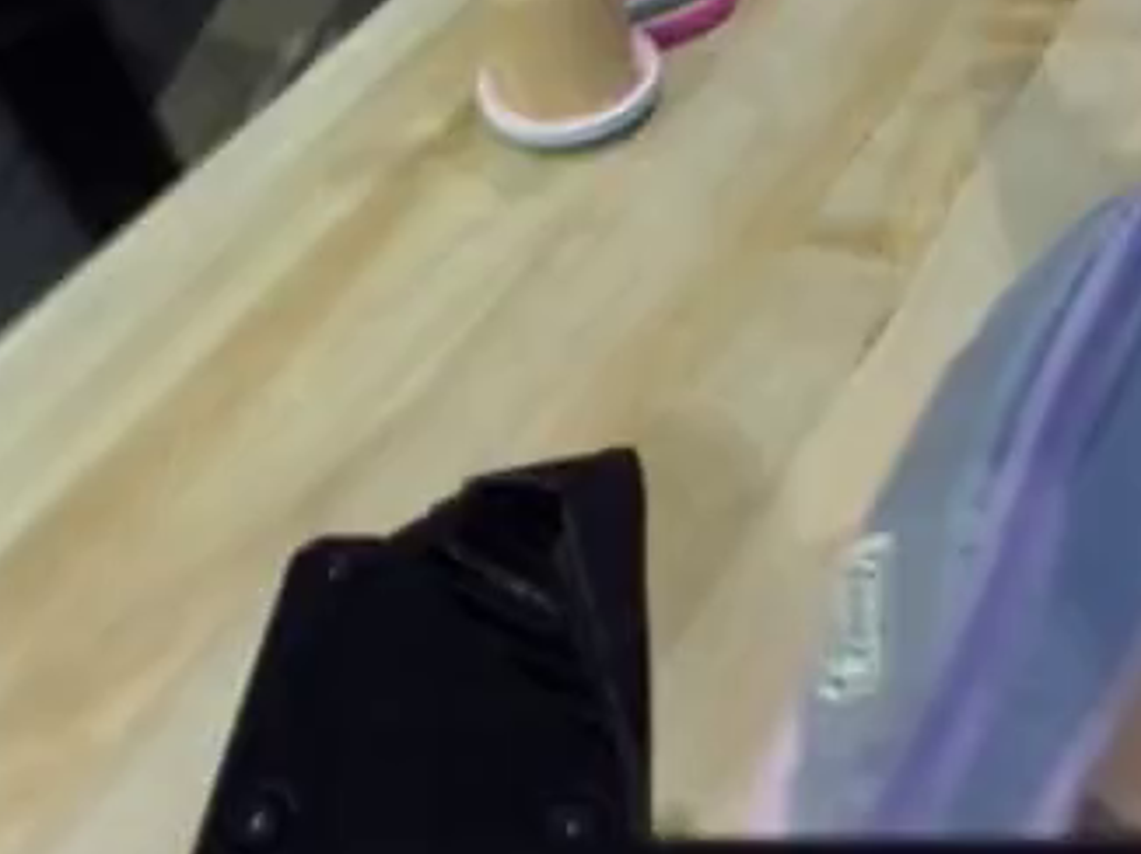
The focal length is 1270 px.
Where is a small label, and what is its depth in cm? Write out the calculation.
Position in the image: (855, 645)
Endpoints: (846, 702), (881, 534)
Size in the image = sqrt((881 - 846)^2 + (702 - 534)^2) = 172 px
Physical size ≈ 4.4 cm
Distance = focal length * physical size / size in the image = 1270 * 4.4 / 172 = 32.5 cm
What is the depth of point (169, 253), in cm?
53.2
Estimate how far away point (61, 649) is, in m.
0.409
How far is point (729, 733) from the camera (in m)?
0.361
